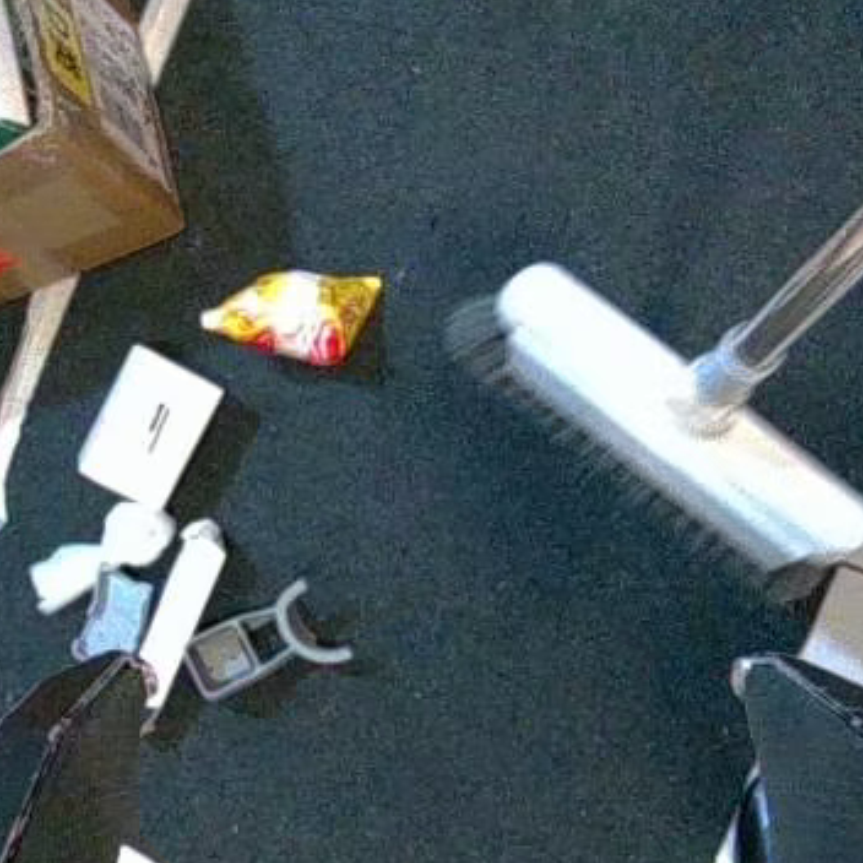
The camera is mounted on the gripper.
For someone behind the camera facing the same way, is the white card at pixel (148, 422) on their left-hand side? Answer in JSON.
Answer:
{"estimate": "yes"}
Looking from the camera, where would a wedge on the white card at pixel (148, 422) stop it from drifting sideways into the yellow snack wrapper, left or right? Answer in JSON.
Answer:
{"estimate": "right"}
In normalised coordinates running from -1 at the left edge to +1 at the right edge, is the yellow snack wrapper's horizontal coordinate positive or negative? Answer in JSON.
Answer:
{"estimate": "negative"}
